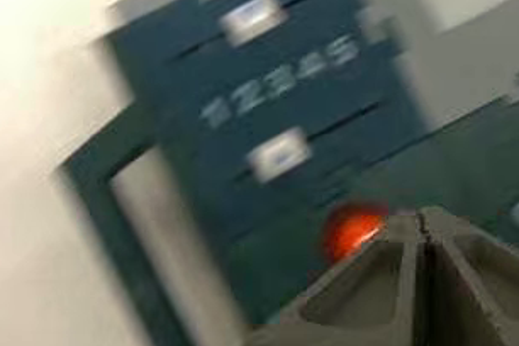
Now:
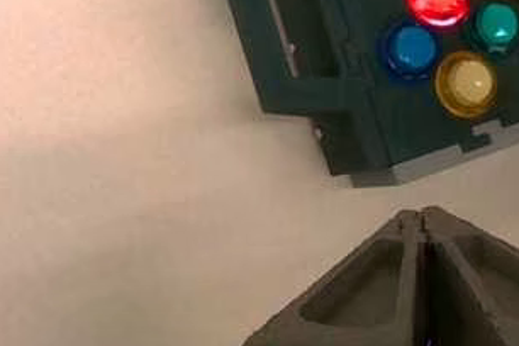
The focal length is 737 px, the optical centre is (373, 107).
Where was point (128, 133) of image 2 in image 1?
out of view
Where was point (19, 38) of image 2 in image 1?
out of view
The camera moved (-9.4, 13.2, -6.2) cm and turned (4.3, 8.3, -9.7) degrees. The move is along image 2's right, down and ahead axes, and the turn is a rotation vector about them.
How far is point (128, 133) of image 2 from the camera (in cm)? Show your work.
Same point in image 1: out of view, so can't triangulate
Estimated depth ≈ 39.8 cm
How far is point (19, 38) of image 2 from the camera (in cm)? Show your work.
Same point in image 1: out of view, so can't triangulate
Estimated depth ≈ 38.7 cm
